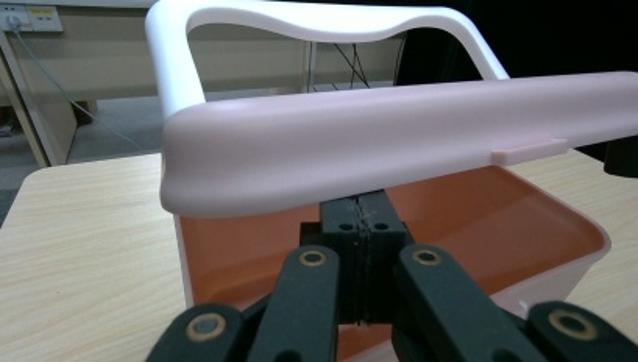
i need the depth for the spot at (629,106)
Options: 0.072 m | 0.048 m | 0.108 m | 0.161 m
0.161 m
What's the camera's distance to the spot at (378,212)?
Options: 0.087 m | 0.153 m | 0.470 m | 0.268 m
0.087 m
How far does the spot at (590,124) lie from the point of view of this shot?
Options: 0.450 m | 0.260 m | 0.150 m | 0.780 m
0.150 m
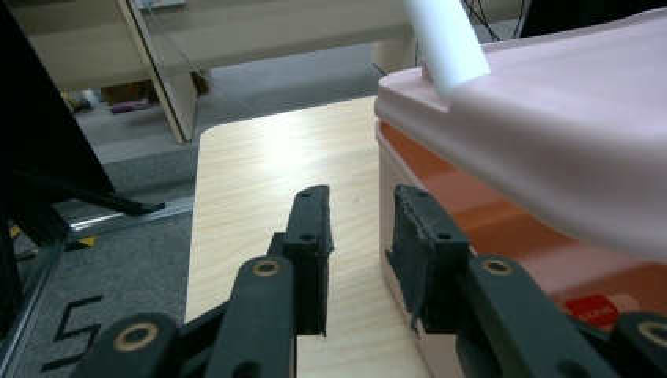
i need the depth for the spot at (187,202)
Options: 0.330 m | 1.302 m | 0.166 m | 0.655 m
1.302 m
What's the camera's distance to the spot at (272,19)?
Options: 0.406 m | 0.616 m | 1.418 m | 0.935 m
1.418 m
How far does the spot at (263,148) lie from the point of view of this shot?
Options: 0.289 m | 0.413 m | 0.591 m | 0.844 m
0.413 m
